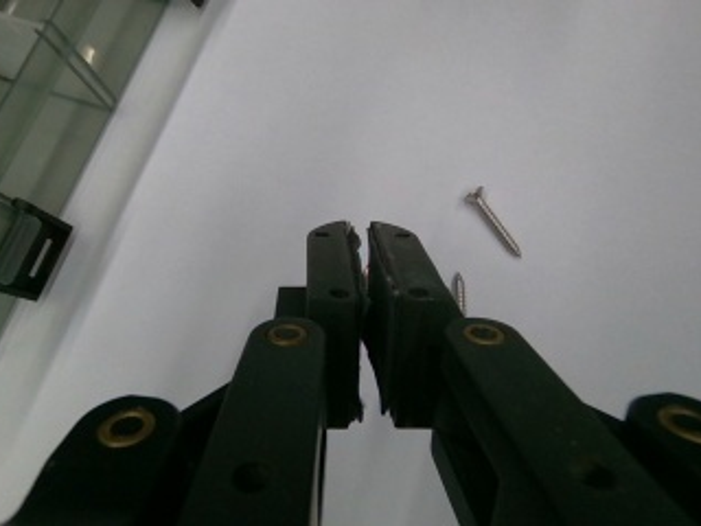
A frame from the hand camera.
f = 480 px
Operator: Can you tell how far the spot at pixel [693, 229] is from the camera in mm?
Robot: approx. 150 millimetres
Operator: how far apart the spot at pixel [217, 134] and the spot at pixel [684, 233]
Measure in mm.
Robot: approx. 153 millimetres
Operator: how far away is the spot at pixel [415, 283] from the camera in this shot
Measure in mm.
Robot: approx. 83 millimetres
Operator: How far is the spot at pixel [575, 104] away from the spot at pixel [693, 229] in mm?
Robot: approx. 53 millimetres
Operator: Looking at this photo, what's the depth of the spot at pixel [631, 244] in mm?
Robot: approx. 149 millimetres
